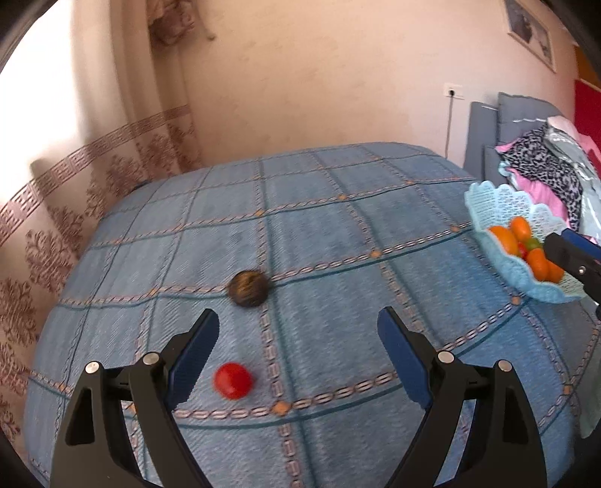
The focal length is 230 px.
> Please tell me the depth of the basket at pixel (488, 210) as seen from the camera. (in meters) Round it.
0.24 m or so.
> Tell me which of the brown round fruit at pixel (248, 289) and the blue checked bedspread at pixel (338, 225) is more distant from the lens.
It's the blue checked bedspread.
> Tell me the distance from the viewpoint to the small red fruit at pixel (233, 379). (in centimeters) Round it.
Roughly 14 cm.
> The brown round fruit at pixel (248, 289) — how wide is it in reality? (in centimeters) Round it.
4 cm wide.
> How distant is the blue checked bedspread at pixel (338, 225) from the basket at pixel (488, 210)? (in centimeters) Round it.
Close to 22 cm.
